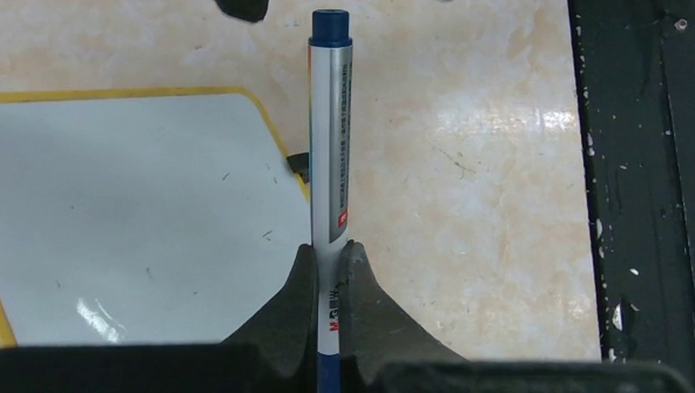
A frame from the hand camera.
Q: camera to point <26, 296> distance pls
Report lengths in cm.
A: 21.0 centimeters.
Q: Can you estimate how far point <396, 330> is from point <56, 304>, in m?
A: 0.187 meters.
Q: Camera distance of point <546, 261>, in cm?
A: 38.2 centimeters.
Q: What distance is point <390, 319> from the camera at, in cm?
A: 9.3 centimeters.
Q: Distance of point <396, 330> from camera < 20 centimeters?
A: Yes.
